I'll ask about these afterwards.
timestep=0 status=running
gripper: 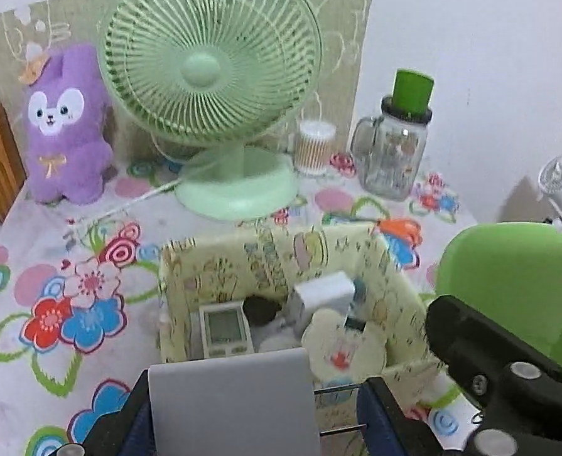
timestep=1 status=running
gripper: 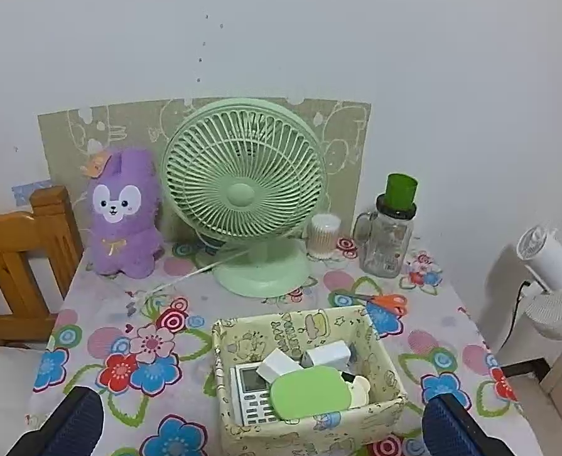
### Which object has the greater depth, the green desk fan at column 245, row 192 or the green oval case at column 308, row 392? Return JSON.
{"result": "green desk fan"}

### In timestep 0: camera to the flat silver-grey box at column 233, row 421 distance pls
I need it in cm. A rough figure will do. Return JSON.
{"result_cm": 9}

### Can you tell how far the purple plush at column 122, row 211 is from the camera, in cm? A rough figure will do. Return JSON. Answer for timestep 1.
{"result_cm": 61}

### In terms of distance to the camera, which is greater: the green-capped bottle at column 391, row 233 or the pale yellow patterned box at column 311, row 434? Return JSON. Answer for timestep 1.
{"result": "green-capped bottle"}

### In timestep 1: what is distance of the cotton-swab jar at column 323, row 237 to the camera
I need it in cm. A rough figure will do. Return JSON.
{"result_cm": 71}

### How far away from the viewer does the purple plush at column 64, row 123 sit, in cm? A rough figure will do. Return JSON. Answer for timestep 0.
{"result_cm": 44}

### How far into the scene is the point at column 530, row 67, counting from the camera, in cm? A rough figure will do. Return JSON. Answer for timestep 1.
{"result_cm": 65}

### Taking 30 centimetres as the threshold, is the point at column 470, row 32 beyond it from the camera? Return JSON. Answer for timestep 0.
{"result": true}

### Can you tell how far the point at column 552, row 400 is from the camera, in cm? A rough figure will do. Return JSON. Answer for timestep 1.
{"result_cm": 120}

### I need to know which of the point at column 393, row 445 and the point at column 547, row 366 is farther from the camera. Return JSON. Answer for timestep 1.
{"result": "point at column 547, row 366"}

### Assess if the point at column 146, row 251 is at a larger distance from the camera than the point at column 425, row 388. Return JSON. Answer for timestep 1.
{"result": true}

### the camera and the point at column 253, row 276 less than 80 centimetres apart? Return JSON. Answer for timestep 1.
{"result": true}

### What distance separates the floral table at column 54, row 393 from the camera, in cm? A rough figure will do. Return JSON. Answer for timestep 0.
{"result_cm": 29}

